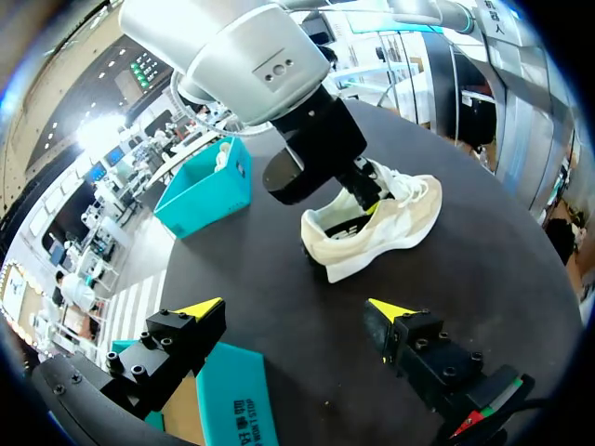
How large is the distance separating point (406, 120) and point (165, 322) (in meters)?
0.837

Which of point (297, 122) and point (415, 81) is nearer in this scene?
point (297, 122)

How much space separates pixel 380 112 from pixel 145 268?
3056 mm

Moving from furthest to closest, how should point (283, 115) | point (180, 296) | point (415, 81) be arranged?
point (415, 81) > point (180, 296) > point (283, 115)

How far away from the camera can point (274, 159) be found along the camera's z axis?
0.725ft

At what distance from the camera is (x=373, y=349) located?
223 millimetres

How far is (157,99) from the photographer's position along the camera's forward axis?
4.213 meters

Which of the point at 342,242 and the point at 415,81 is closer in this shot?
the point at 342,242

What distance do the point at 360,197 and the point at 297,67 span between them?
6.98 inches

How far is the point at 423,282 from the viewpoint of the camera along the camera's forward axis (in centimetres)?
25.3

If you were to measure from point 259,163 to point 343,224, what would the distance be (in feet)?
1.684

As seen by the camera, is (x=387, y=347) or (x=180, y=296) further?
(x=180, y=296)

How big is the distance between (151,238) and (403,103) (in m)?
4.027

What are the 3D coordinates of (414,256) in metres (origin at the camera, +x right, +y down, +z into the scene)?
(0.200, 0.050, 0.287)

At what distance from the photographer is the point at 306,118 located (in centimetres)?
14.5

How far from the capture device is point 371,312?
0.311 ft

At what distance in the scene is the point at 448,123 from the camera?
145.6 cm

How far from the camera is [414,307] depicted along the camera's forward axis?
23.7 centimetres

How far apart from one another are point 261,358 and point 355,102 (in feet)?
3.730

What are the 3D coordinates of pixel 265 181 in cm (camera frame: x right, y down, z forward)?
(-3.3, -5.1, 21.3)

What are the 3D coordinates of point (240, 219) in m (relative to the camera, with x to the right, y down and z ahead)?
(-0.153, -0.022, 0.533)

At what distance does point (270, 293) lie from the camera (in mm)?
350

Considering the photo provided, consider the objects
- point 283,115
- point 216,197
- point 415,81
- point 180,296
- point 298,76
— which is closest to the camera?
point 298,76
